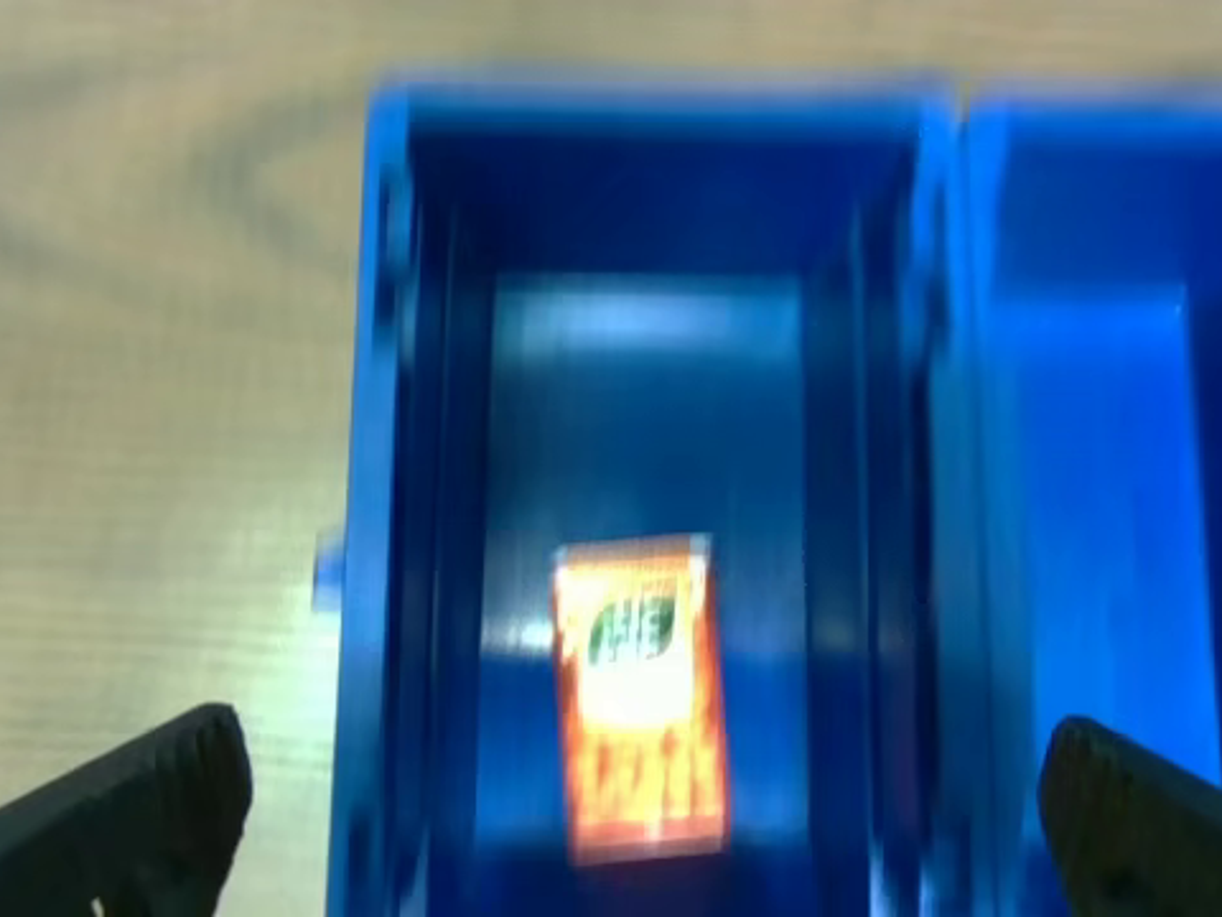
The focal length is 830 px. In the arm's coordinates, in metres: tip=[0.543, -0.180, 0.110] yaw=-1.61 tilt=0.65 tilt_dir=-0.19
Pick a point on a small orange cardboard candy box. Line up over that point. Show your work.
Small orange cardboard candy box: pixel (642, 694)
Where the gripper would land: (612, 704)
Gap right in the image: about 0.006 m
Gap up in the image: about 0.002 m
Image right, in the arm's axes = (cos(yaw), sin(yaw)) = (cos(-1.61), sin(-1.61)) = (-0.039, -0.999)
Image up, in the arm's axes = (-sin(yaw), cos(yaw)) = (0.999, -0.039)
Move = gap right * image right + gap up * image up = 0.006 * (-0.039, -0.999) + 0.002 * (0.999, -0.039) = (0.002, -0.006) m
New position = tip + move = (0.543, -0.180) + (0.002, -0.006) = (0.545, -0.186) m
Length of the move = sqrt(0.002^2 + (-0.006)^2) = 0.006 m
Lined up before moving (within 0.02 m)? 0.006 < 0.02, so yes
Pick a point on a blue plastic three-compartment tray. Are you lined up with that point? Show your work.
Blue plastic three-compartment tray: pixel (403, 383)
Where the gripper would land: (612, 704)
Gap right in the image: about -0.036 m
Gap up in the image: about 0.054 m
Image right, in the arm's axes = (cos(yaw), sin(yaw)) = (cos(-1.61), sin(-1.61)) = (-0.039, -0.999)
Image up, in the arm's axes = (-sin(yaw), cos(yaw)) = (0.999, -0.039)
Move = gap right * image right + gap up * image up = -0.036 * (-0.039, -0.999) + 0.054 * (0.999, -0.039) = (0.055, 0.034) m
New position = tip + move = (0.543, -0.180) + (0.055, 0.034) = (0.598, -0.146) m
Length of the move = sqrt(0.055^2 + 0.034^2) = 0.065 m
Lined up (within 0.02 m)? 0.065 >= 0.02, so no
